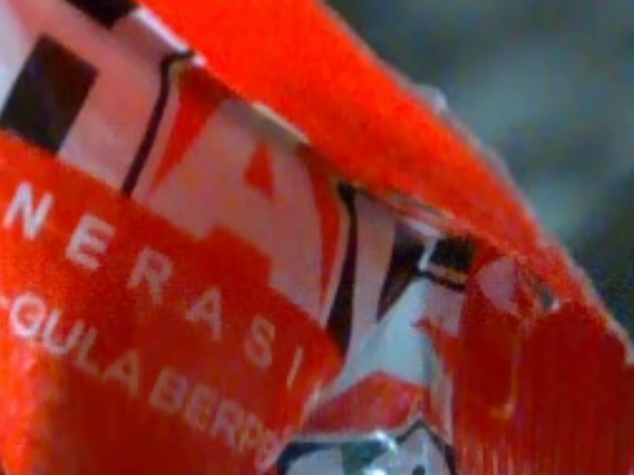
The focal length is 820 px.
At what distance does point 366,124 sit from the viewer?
0.092 metres

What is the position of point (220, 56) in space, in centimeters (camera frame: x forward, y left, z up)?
(8.4, 1.0, 1.9)

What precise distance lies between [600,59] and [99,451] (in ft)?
0.319

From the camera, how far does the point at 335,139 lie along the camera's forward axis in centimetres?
9.1

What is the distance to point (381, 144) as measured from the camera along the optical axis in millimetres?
92

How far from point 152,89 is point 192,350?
0.025m

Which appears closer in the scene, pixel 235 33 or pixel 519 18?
pixel 235 33

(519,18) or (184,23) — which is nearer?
(184,23)

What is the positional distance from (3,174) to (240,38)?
1.14 inches

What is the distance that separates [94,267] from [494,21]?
76 millimetres

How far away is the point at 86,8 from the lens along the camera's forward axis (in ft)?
0.247

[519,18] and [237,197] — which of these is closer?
[237,197]

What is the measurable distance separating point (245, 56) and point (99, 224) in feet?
0.084

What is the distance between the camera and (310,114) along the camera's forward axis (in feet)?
0.291

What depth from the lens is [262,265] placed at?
7.8cm

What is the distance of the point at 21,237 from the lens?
6.9 centimetres

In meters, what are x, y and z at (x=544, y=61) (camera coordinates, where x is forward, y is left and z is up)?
(0.127, -0.033, 0.026)

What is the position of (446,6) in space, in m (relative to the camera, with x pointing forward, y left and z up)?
(0.117, -0.018, 0.032)

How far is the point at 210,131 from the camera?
3.07 inches

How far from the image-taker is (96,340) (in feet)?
0.226
